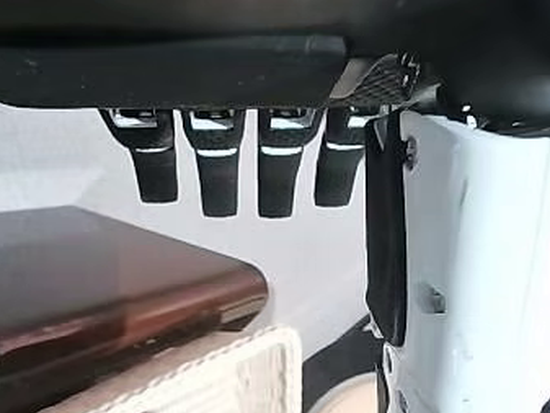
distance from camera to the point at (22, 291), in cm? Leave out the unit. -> 39.8
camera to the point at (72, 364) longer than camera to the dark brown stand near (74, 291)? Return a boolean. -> false
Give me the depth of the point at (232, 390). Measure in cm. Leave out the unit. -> 48.7
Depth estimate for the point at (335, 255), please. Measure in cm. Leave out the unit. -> 114.4
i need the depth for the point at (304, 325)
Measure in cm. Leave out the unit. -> 109.7
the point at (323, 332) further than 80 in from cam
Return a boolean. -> false
